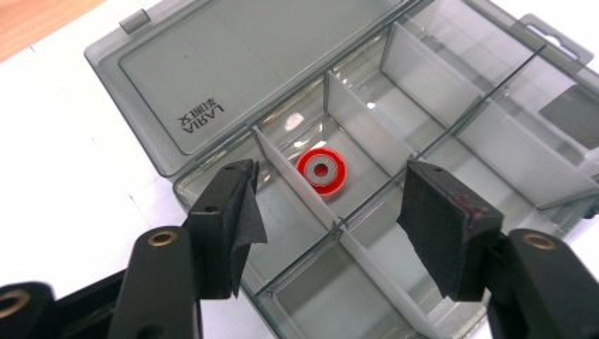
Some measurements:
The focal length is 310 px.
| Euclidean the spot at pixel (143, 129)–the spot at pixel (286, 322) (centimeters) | 14.9 |
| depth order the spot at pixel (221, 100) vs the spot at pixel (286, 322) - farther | spot at pixel (221, 100) |
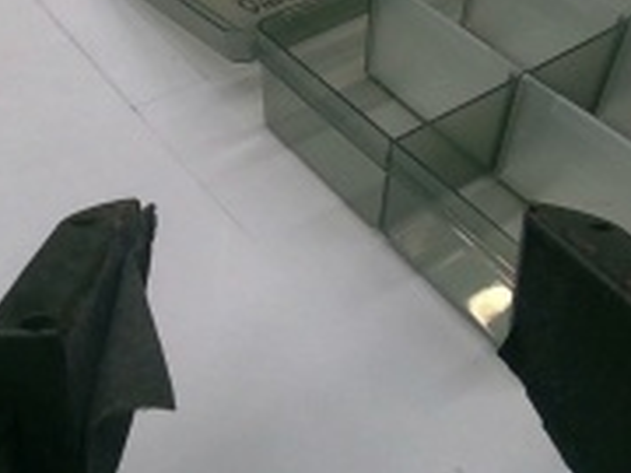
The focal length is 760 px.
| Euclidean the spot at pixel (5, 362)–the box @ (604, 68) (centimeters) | 22.6 |
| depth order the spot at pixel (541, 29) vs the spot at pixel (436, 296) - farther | spot at pixel (541, 29) |
